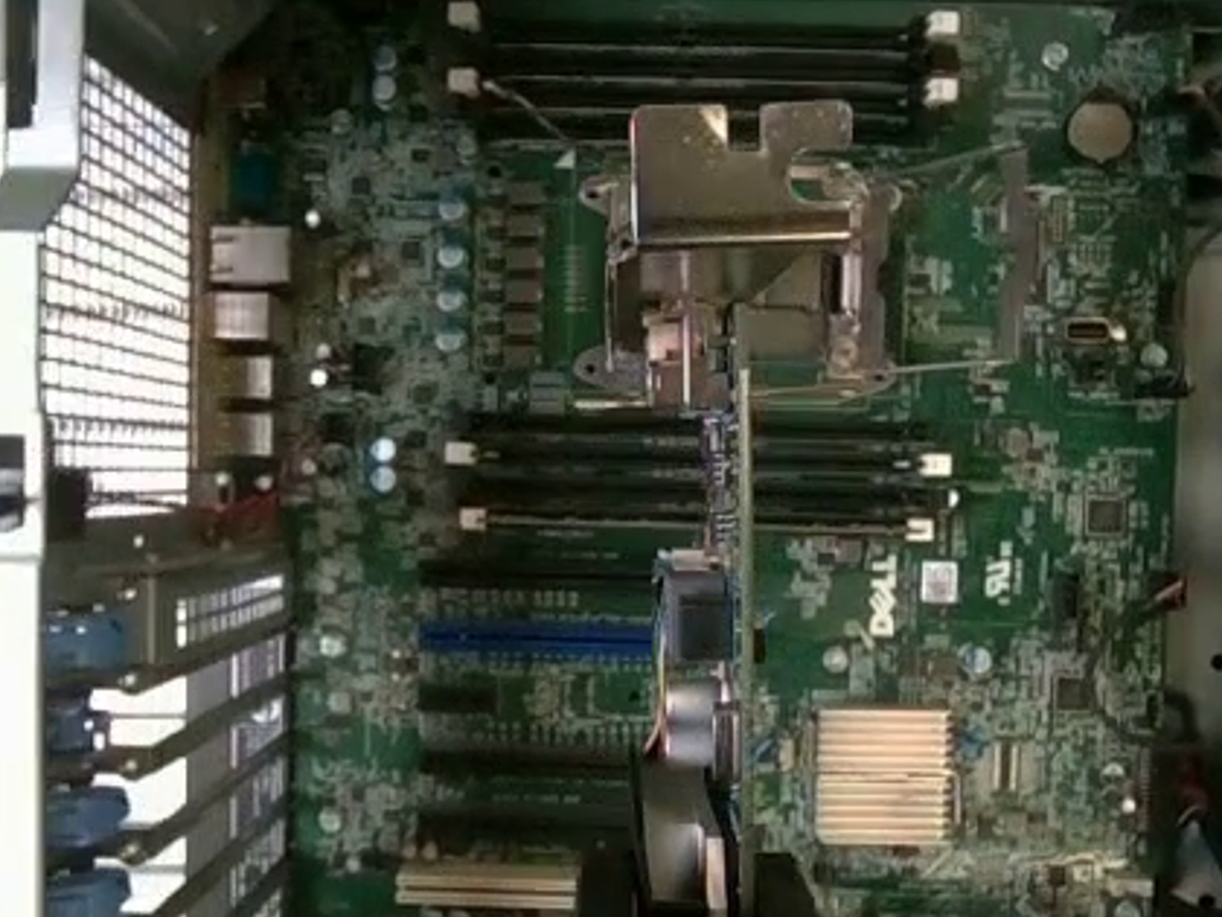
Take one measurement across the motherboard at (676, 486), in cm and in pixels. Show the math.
Actual size ~ 28.6 cm
Edges: (283, 486), (1171, 486)
Size in the image = 1171 - 283 = 888 px
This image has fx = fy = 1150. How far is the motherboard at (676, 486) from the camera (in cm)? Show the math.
Distance = focal length * actual size / size in the image = 1150 * 28.6 / 888 = 37.0 cm
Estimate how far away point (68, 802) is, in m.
0.256
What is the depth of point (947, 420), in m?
0.365
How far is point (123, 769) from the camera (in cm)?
26.7
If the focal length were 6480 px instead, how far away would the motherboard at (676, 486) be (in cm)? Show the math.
Distance = focal length * actual size / size in the image = 6480 * 28.6 / 888 = 208.7 cm
